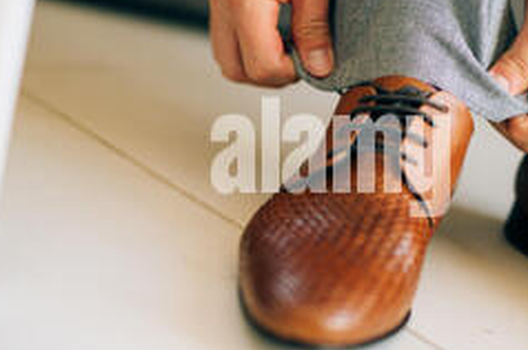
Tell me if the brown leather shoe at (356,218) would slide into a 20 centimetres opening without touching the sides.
Yes.

